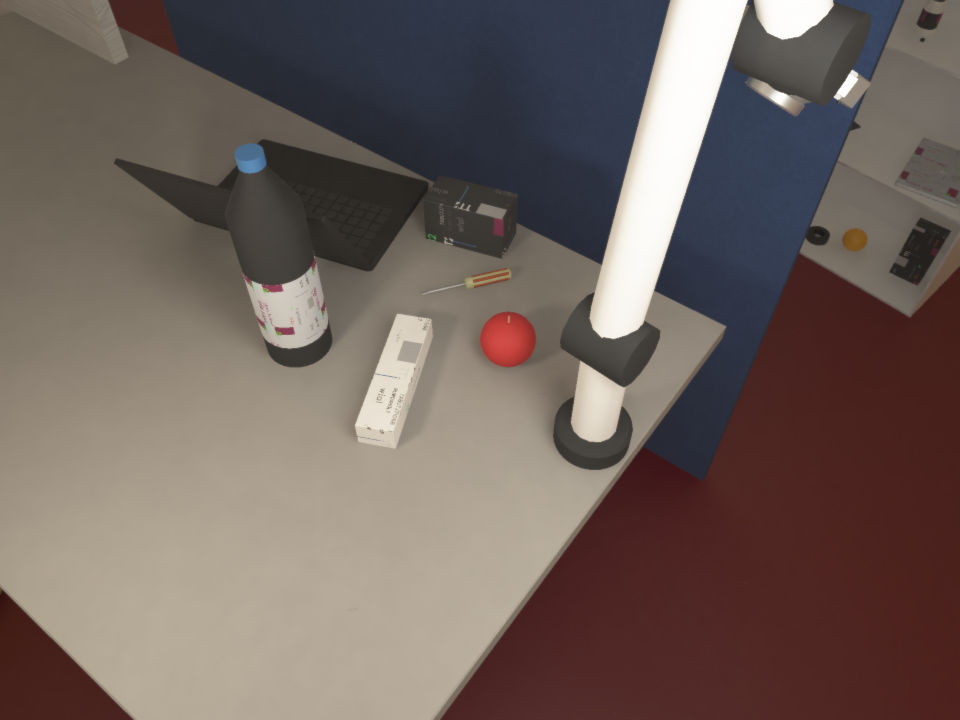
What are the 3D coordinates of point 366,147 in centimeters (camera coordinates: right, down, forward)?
(-25.2, -47.2, 180.5)

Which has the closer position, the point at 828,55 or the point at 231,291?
the point at 828,55

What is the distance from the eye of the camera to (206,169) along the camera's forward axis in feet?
4.376

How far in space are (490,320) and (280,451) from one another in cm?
30.9

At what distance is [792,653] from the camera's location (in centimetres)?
158.3

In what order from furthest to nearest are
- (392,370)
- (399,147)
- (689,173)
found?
(399,147) > (392,370) > (689,173)

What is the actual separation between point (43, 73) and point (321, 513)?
1111 millimetres

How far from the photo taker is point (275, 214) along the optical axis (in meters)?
0.888

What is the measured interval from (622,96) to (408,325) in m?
0.544

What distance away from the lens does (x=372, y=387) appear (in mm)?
1005

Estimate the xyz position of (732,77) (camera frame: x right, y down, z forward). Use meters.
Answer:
(0.360, -0.403, 1.159)

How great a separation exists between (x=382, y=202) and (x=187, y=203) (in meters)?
0.287

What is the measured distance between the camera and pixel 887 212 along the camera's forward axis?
2336 millimetres

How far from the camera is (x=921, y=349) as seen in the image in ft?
6.783

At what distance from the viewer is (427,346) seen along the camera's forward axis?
3.543 feet

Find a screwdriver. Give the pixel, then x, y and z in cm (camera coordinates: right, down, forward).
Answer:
(478, 280), at (-0.2, -11.3, 115.1)

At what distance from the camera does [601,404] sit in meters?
0.899

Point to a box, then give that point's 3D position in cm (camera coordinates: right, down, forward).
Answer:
(470,216), at (-1.4, -20.5, 115.9)

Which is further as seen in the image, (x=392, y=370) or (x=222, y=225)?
(x=222, y=225)
